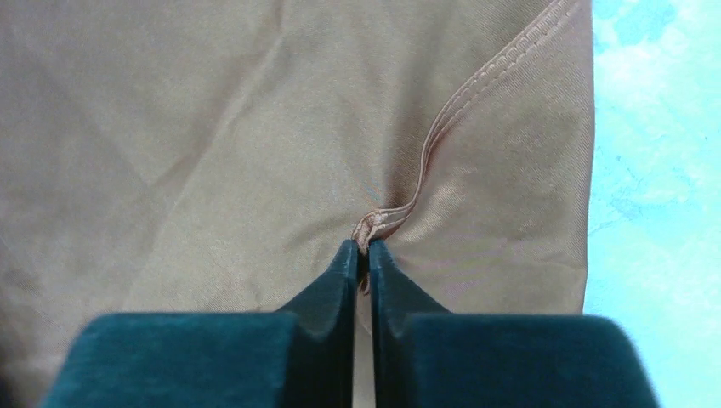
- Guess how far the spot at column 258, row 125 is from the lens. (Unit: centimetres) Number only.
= 15.0
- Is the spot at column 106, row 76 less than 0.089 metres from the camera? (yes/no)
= no
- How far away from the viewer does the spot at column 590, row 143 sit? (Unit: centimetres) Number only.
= 13.8
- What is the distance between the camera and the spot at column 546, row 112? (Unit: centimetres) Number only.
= 13.8
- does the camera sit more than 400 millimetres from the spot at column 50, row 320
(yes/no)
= no
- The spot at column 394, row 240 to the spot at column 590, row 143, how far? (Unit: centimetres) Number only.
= 8.3
